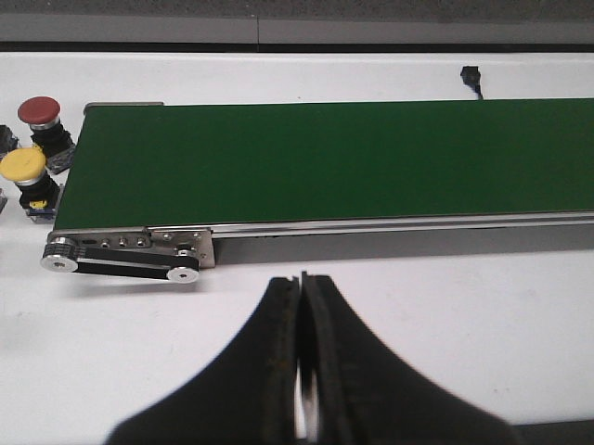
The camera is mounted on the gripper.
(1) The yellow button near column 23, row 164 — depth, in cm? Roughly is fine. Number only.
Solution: 41
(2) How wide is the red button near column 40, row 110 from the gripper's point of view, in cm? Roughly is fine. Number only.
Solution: 4
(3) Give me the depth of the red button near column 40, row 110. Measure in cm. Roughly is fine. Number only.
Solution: 45
